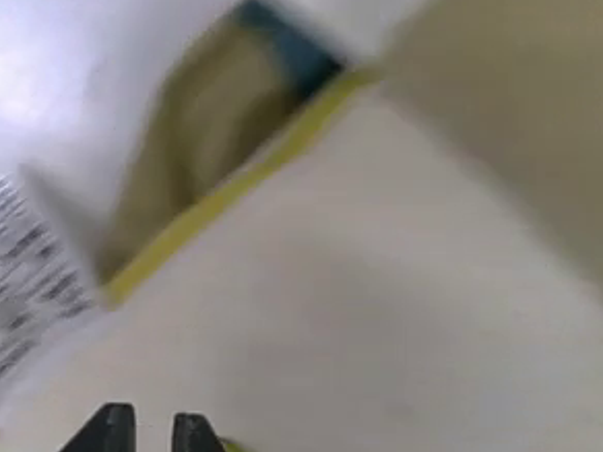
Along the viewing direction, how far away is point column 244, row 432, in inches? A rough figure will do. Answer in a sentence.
In this image, the depth of point column 244, row 432 is roughly 9 inches.
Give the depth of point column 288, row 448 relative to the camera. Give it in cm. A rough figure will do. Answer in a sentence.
Point column 288, row 448 has a depth from the camera of 23 centimetres.
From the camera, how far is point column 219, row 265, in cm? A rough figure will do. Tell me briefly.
The depth of point column 219, row 265 is 23 centimetres.
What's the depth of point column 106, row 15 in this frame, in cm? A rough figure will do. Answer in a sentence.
From where the picture was taken, point column 106, row 15 is about 29 centimetres away.
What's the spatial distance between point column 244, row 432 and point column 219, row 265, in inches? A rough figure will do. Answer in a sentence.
The segment joining point column 244, row 432 and point column 219, row 265 has a length of 2 inches.
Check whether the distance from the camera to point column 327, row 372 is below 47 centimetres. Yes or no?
Yes
